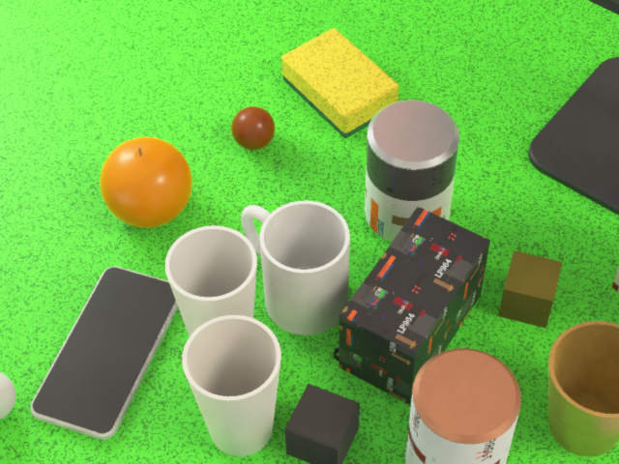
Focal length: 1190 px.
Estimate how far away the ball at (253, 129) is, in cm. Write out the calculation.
Real span ≈ 3.8 cm
Endpoints: (253, 106), (253, 149)
Span in pixels = 149 - 106 = 43 px
Depth = focal length · real span / span in pixels = 1190 · 3.8 / 43 = 105.2 cm
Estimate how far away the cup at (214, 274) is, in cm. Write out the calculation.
Real span ≈ 7.1 cm
Endpoints: (200, 227), (226, 315)
Span in pixels = √((226 - 200)² + (315 - 227)²) = 92 px
Depth = focal length · real span / span in pixels = 1190 · 7.1 / 92 = 91.8 cm
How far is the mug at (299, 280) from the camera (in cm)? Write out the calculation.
Real span ≈ 11.0 cm
Endpoints: (293, 202), (304, 334)
Span in pixels = √((304 - 293)² + (334 - 202)²) = 132 px
Depth = focal length · real span / span in pixels = 1190 · 11.0 / 132 = 99.2 cm
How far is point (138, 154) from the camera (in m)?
0.992
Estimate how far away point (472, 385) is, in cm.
81.2
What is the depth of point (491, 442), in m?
0.795
